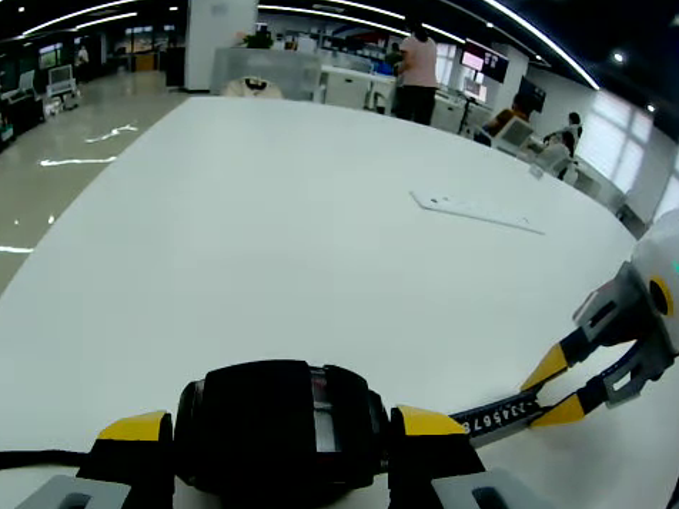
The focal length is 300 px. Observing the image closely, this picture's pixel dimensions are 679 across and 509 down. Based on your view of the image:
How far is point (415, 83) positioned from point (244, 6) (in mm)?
3720

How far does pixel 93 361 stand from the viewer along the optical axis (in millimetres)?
141

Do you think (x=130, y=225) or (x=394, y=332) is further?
(x=130, y=225)

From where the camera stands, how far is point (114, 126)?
2.670m

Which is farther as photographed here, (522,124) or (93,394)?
(522,124)

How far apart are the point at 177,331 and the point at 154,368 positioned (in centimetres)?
3.3

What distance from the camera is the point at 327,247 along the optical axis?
0.955 ft

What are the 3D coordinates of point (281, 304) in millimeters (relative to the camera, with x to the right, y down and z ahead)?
(-43, 37, 223)

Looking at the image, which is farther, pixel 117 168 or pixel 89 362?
pixel 117 168

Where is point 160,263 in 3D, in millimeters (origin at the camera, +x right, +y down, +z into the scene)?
(-149, 6, 223)

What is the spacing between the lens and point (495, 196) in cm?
55.4

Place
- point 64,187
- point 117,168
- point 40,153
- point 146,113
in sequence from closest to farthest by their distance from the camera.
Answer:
point 117,168
point 64,187
point 40,153
point 146,113

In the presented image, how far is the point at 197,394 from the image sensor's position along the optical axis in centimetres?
8.2

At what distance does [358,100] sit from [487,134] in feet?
4.534

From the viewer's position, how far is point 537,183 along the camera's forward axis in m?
0.808

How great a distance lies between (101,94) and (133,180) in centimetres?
565.2

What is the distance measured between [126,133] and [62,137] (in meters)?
0.974

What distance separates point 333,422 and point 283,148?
18.20 inches

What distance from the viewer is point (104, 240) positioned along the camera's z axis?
227 mm

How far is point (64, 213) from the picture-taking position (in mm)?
240

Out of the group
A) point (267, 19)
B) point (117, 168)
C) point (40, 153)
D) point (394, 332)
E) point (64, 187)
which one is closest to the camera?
point (394, 332)

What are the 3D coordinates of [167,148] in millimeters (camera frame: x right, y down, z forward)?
(-266, -172, 407)

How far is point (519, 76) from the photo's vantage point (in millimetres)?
4624
